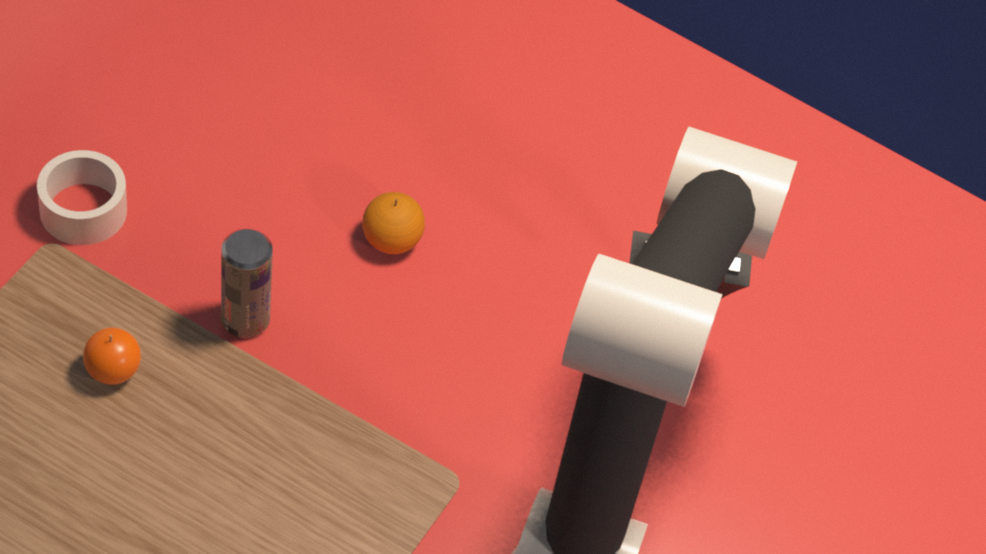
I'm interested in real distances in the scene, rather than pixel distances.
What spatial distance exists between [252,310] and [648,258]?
566 millimetres

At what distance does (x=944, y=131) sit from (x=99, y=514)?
180.4 cm

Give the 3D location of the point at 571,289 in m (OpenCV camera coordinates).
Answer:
(0.088, 0.014, 2.471)

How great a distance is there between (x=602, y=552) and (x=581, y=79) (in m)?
0.748

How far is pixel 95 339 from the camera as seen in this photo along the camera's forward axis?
230.3 cm

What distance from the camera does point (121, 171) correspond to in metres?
2.442

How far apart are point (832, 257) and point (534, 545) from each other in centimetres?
60.9

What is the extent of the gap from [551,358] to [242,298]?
13.60 inches

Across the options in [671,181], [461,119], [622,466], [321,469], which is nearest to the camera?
[622,466]

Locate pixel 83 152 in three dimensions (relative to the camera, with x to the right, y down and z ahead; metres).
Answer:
(-0.453, -0.138, 2.452)

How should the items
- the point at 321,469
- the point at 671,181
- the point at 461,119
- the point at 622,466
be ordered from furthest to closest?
the point at 461,119, the point at 321,469, the point at 671,181, the point at 622,466

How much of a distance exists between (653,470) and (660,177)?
1.309ft

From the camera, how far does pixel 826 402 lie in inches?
95.13

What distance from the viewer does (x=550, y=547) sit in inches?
83.46

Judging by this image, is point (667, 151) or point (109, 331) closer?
point (109, 331)

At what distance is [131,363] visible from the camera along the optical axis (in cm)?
230.4

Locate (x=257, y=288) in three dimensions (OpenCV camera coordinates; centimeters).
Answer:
(-24.6, 1.2, 231.5)

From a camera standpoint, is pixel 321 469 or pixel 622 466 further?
pixel 321 469

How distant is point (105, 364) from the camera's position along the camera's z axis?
2.293 m

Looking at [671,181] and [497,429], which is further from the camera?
[497,429]

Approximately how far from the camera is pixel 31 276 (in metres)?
2.403

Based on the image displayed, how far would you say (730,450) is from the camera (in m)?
2.367

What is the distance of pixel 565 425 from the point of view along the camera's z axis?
7.756ft
